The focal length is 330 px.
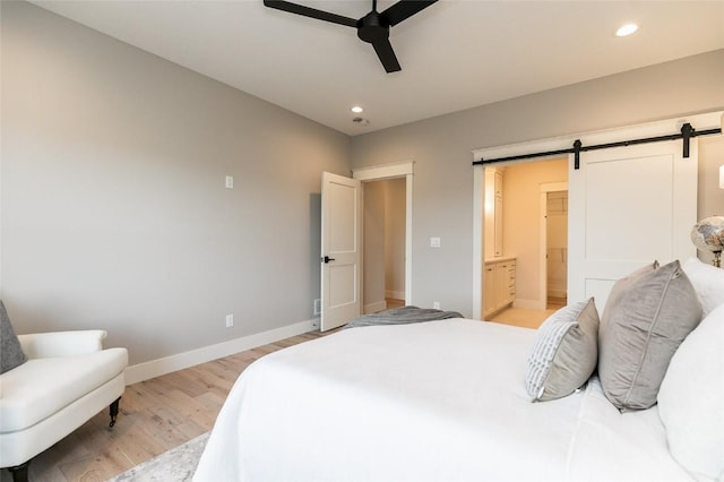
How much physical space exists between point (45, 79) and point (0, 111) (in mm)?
362

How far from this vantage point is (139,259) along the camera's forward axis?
2725 millimetres

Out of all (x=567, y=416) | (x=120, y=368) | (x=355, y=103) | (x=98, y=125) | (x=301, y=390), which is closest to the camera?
(x=567, y=416)

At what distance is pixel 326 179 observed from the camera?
13.6 feet

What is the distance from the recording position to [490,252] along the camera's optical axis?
5.11 m

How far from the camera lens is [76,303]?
2408 millimetres

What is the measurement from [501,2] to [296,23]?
1385 mm

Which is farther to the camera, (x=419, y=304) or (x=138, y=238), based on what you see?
(x=419, y=304)

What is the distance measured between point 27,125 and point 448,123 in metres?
3.81

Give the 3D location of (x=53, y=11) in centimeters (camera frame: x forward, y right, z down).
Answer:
(229, -215, -160)

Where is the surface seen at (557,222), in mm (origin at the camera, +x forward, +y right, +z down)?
(6930, 4107, -393)

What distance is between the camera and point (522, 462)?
0.81 metres

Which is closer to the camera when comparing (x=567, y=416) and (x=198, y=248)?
(x=567, y=416)

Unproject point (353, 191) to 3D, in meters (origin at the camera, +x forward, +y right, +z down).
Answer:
(4.61, -0.12, -0.69)

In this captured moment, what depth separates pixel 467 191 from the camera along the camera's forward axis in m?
3.85

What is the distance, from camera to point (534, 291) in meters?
5.57

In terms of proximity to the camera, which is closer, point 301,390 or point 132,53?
point 301,390

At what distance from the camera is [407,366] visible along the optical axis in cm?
137

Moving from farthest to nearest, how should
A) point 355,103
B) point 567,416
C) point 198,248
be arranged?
point 355,103 → point 198,248 → point 567,416

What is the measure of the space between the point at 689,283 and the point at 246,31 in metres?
2.89

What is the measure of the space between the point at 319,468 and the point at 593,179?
3.38 metres

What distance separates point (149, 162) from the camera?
2783 mm

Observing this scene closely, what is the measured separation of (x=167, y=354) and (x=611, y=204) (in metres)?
4.24
